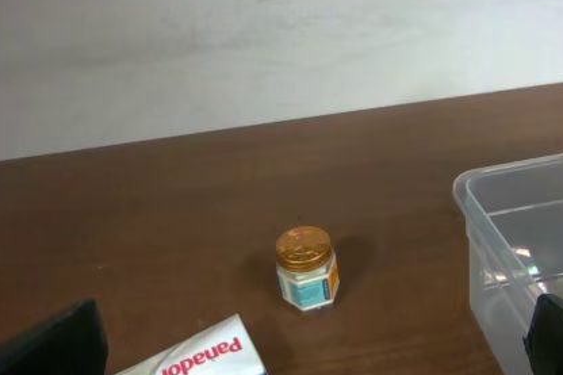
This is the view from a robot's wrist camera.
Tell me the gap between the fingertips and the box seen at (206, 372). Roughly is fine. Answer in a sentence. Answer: From the end effector fingertips to the box seen at (206, 372) it is 20 cm.
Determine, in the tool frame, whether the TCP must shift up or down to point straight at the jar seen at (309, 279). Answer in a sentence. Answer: In the gripper's frame, pointing straight at the jar seen at (309, 279) requires the gripper to move down.
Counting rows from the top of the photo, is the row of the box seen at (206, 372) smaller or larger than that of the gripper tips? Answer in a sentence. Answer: The row number is larger for the box seen at (206, 372).
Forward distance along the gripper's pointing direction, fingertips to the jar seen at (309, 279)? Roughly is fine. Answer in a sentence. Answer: The gripper's remaining advance to be level with the jar seen at (309, 279) is 17 cm.
